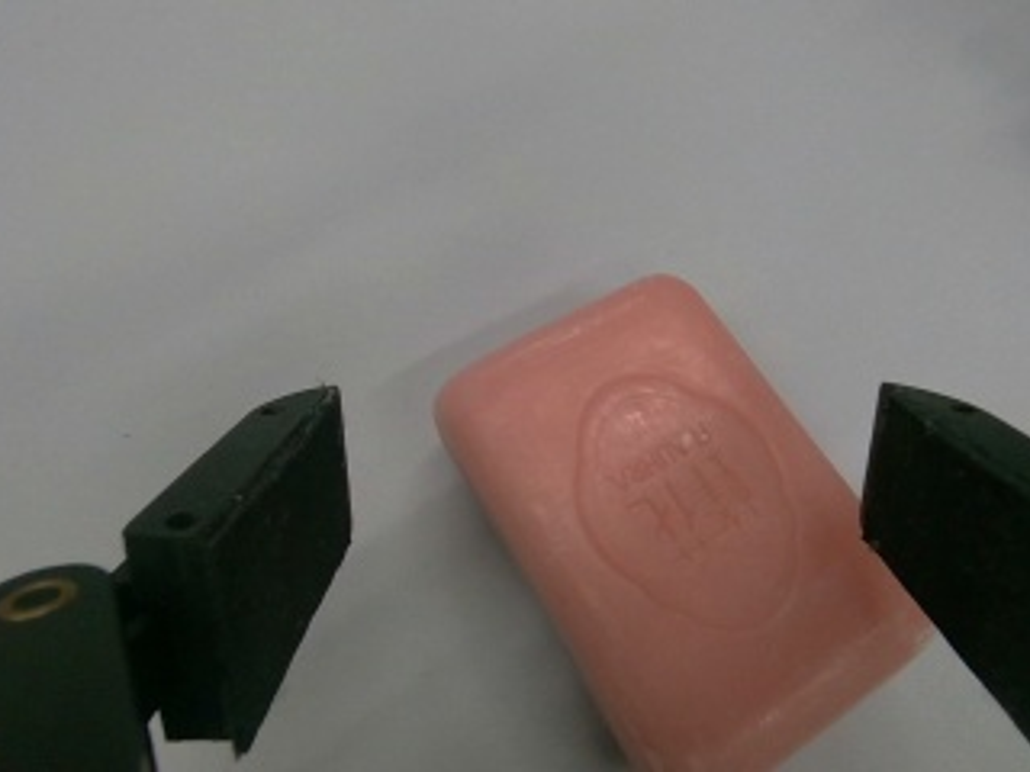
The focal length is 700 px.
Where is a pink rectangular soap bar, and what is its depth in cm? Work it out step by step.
Position in the image: (680, 522)
Endpoints: (547, 612), (817, 450)
Span in pixels = sqrt((817 - 547)**2 + (612 - 450)**2) = 315 px
Real span ~ 5.5 cm
Distance = focal length * real span / span in pixels = 700 * 5.5 / 315 = 12.2 cm
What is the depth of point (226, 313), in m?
0.153
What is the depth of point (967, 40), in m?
0.202
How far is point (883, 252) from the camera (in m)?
0.171
